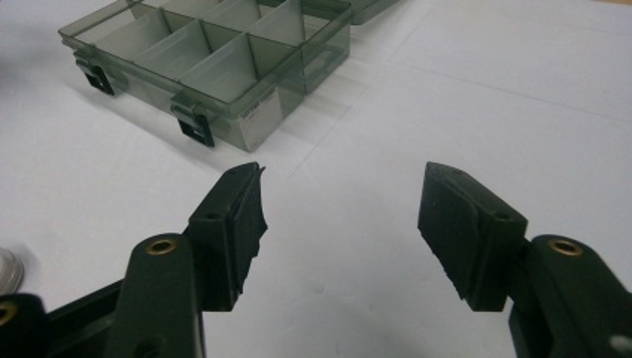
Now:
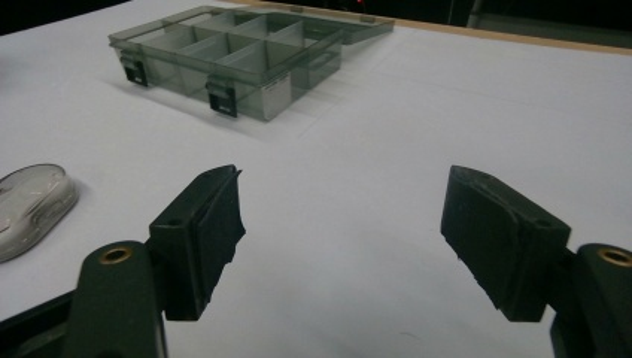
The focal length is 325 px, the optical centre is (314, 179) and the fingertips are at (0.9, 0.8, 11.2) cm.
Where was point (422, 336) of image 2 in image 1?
out of view
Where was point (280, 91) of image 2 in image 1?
[266, 112]
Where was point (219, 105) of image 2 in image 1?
[192, 129]
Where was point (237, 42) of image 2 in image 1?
[216, 33]
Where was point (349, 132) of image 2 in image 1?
[355, 168]
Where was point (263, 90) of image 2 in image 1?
[240, 120]
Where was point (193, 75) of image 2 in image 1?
[158, 91]
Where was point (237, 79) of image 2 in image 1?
[207, 106]
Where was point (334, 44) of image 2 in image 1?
[340, 30]
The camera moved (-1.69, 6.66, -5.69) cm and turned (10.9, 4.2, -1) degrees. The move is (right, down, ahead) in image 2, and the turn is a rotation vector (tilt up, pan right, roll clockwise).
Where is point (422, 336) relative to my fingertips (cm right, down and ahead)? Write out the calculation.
Same point in image 1: out of view, so can't triangulate
Estimated depth ≈ 13.5 cm
Right of the camera = (x - centre x) * depth / focal length = (422 - 314) * 13.5 / 325 = 4.5 cm
Down from the camera = (y - centre y) * depth / focal length = (336 - 179) * 13.5 / 325 = 6.5 cm
From the fingertips = (right, down, depth) - fingertips = (4.5, 6.5, 13.5) - (0.9, 0.8, 11.2) = (3.6, 5.7, 2.3) cm
Between the fingers? no
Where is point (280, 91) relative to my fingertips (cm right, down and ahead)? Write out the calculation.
Same point in image 1: (266, 112)
Lens distortion: small
Corrected for the turn = (266, 112) rotated by (-10.9, -4.2, 1) degrees = (243, 173)
Shift in y = 173 - 91 = 82 px
Pixels from centre = 173 - 179 = -6 px
Depth = (focal length * move down - pixels from centre * move ahead) / shift = (325 * 6.66 - (-6) * (-5.69)) / 82 = (2164.5 - 34.14) / 82 = 2130.36 / 82 = 26.0 cm
Right of the camera = (x - centre x) * depth / focal length = (280 - 314) * 26.0 / 325 = -2.7 cm
Down from the camera = (y - centre y) * depth / focal length = (91 - 179) * 26.0 / 325 = -7.0 cm
From the fingertips = (right, down, depth) - fingertips = (-2.7, -7.0, 26.0) - (0.9, 0.8, 11.2) = (-3.6, -7.8, 14.8) cm
Between the fingers? no
